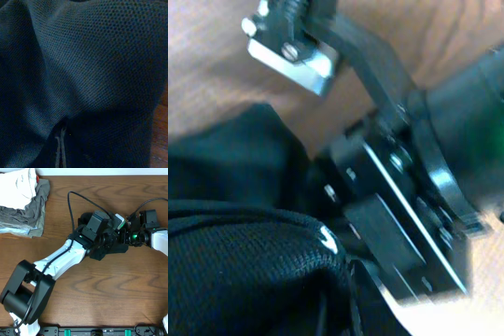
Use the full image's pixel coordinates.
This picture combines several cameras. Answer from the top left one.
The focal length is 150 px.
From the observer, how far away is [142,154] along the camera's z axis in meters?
0.089

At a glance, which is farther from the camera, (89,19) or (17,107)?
(17,107)

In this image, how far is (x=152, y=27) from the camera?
71mm

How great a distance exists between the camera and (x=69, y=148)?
0.066 m

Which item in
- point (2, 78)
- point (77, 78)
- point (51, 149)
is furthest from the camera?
point (2, 78)

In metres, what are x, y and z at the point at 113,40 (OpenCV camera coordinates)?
(0.014, -0.021, 0.075)

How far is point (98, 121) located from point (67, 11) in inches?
2.54

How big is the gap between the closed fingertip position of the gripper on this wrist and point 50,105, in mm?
23

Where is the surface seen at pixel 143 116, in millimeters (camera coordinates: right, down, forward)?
(31, 17, 84)

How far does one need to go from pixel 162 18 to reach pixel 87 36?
3.4cm

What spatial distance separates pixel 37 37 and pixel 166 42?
0.232 ft

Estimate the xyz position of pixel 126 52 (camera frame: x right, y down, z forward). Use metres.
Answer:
(0.020, -0.015, 0.074)

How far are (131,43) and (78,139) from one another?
0.061 m

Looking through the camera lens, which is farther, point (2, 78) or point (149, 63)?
point (2, 78)

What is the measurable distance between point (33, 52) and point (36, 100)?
3.4 centimetres

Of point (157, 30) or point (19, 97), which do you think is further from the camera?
point (19, 97)

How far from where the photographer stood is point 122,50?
74 mm

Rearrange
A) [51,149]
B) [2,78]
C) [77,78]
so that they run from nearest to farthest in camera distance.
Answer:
[51,149], [77,78], [2,78]

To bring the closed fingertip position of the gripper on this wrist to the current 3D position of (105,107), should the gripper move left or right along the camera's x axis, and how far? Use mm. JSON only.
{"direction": "right", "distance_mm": 25}

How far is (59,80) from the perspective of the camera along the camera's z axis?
0.305ft

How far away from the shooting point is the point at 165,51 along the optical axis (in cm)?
7.4

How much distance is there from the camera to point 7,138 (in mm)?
109

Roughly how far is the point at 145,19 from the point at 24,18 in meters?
0.076

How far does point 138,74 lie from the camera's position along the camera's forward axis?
0.077m

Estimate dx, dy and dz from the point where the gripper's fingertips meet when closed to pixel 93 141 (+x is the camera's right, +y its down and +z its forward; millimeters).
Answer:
(19, -1, -5)

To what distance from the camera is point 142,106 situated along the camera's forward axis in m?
0.082
